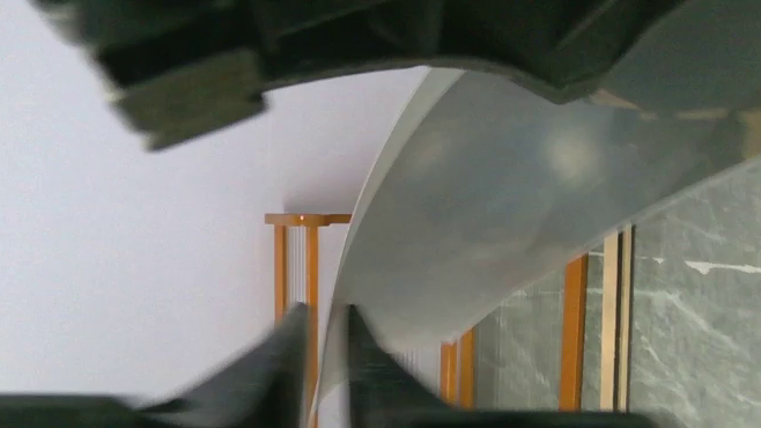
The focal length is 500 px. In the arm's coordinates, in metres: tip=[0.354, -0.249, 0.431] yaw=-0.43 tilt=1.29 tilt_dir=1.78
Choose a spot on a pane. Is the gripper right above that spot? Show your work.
Pane: pixel (734, 337)
Spot straight below the gripper: right of the image
Offset right in the image: about -0.093 m
Offset up in the image: about -0.052 m
Image right, in the arm's axes = (cos(yaw), sin(yaw)) = (cos(-0.43), sin(-0.43)) = (0.909, -0.417)
Image up, in the arm's axes = (-sin(yaw), cos(yaw)) = (0.417, 0.909)
Move = offset right * image right + offset up * image up = -0.093 * (0.909, -0.417) + (-0.052) * (0.417, 0.909) = (-0.106, -0.008) m
Goal = tip + move = (0.354, -0.249) + (-0.106, -0.008) = (0.248, -0.257) m
Distance to move = sqrt((-0.106)^2 + (-0.008)^2) = 0.106 m
Lined up (within 0.02 m)? 0.106 >= 0.02, so no
